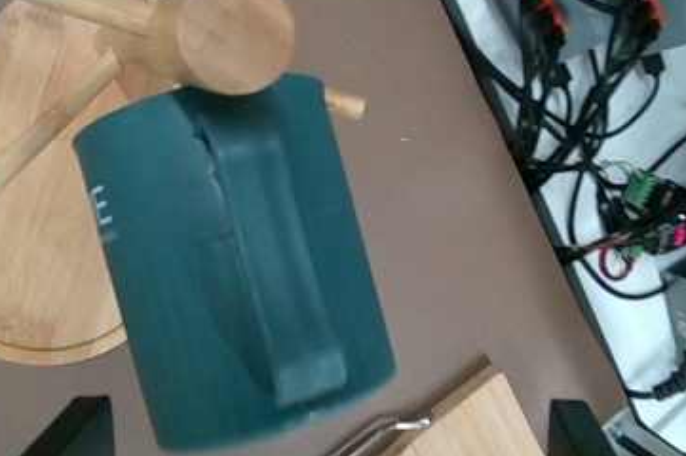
| the cup at [238, 251] approach depth from the gripper tips | 0.02 meters |
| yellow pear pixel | no yellow pear visible |
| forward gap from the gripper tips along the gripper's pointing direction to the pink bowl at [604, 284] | no pink bowl visible |
